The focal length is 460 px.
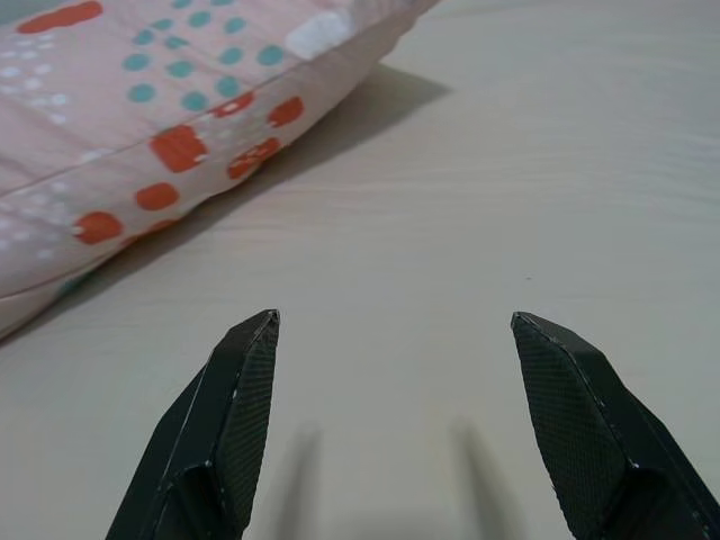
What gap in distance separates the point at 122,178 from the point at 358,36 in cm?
16.3

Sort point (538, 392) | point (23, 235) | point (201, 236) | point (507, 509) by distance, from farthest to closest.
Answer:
point (201, 236), point (23, 235), point (507, 509), point (538, 392)

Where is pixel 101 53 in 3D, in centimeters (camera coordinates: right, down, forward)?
(-13.7, -11.3, 24.4)

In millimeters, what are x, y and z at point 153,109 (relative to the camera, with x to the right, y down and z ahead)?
(-106, -80, 236)

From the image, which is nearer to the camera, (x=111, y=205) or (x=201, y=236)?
(x=111, y=205)

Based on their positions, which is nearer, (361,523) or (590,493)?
(590,493)

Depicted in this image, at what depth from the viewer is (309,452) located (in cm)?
18.8

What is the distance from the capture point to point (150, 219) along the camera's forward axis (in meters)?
0.247

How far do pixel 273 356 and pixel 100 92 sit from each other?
20.2cm

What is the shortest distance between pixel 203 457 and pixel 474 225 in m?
0.242

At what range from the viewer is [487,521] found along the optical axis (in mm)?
163

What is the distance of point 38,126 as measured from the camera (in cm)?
22.1

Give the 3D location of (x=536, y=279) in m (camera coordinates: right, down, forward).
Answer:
(0.096, 0.008, 0.247)

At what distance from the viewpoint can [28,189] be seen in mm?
212

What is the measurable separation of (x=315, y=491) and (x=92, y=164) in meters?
0.183

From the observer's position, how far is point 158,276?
27.1cm

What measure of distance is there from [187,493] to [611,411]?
2.58 inches

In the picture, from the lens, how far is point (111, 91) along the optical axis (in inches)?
9.24

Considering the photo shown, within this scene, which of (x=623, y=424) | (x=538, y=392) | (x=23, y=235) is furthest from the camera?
(x=23, y=235)

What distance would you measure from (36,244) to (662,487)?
9.69 inches

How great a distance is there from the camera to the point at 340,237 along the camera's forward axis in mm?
286

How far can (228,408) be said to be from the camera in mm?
73
